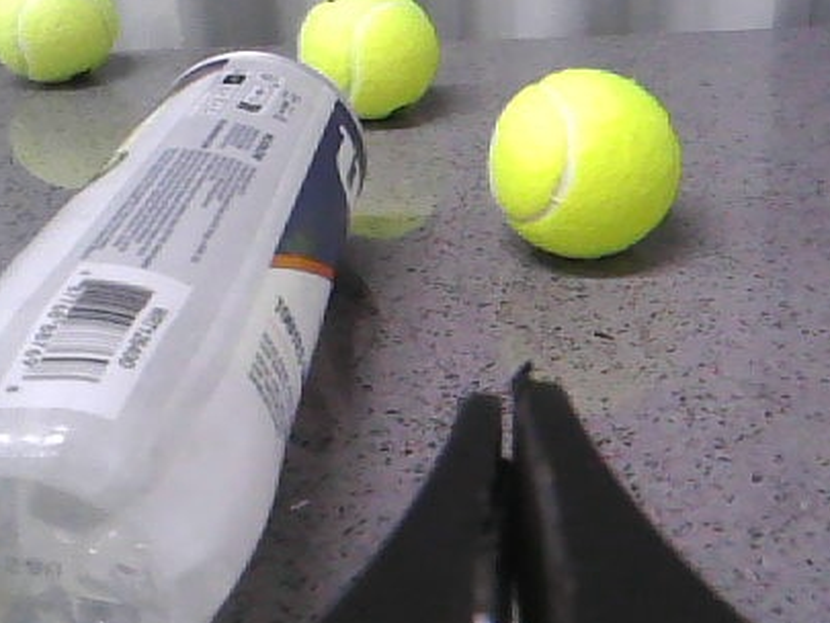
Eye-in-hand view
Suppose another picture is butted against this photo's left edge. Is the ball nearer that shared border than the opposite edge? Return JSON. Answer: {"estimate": "no"}
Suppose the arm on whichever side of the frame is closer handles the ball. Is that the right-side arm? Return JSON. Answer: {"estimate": "yes"}
